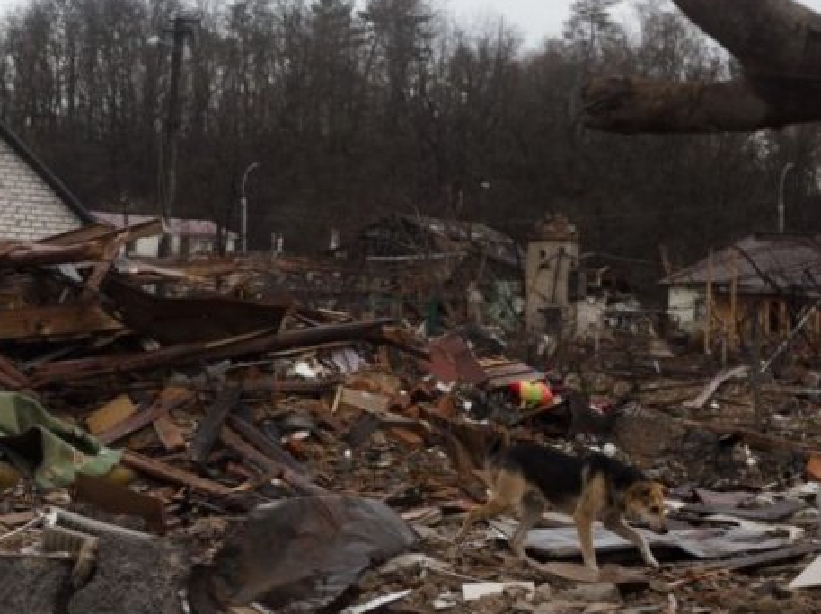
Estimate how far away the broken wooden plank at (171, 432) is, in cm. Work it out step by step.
Opposite edges: (159, 416), (181, 450)
True size ≈ 31.7 cm
Apparent size = √((181 − 159)² + (450 − 416)²) = 40 px
Focal length ≈ 1560 px
Depth = focal length × true size ÷ apparent size = 1560 × 31.7 ÷ 40 = 1236.3 cm
